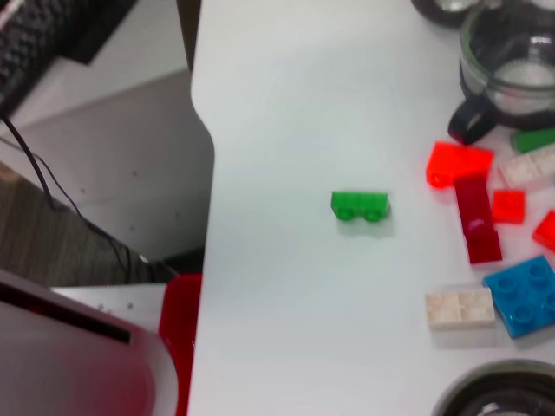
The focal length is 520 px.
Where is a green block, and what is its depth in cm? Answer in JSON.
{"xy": [360, 205], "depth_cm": 29.8}
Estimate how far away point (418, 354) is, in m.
0.27
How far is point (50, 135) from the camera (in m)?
0.74
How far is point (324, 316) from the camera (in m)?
0.29
